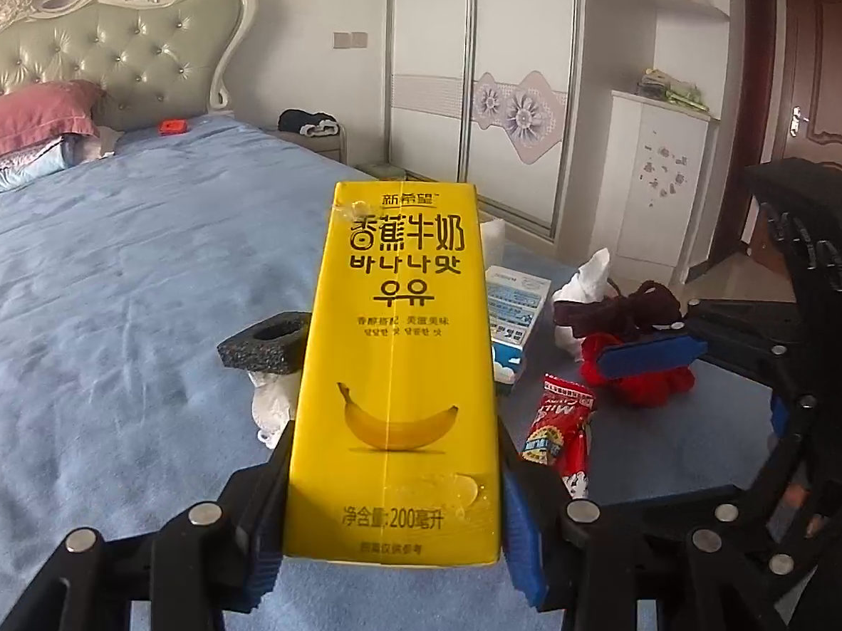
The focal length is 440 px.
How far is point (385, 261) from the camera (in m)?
0.12
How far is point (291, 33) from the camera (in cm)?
177.9
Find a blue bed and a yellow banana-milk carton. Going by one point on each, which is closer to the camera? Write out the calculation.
Blue bed: at (35, 359), depth ≈ 28.6 cm
Yellow banana-milk carton: at (399, 373), depth ≈ 10.4 cm
Compare the depths: 10.4 < 28.6
Closer to the camera: yellow banana-milk carton
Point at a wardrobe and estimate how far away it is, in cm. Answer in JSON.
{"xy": [484, 31], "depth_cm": 153.0}
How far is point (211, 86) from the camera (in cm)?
161.7
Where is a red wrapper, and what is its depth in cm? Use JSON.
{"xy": [559, 434], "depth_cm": 20.0}
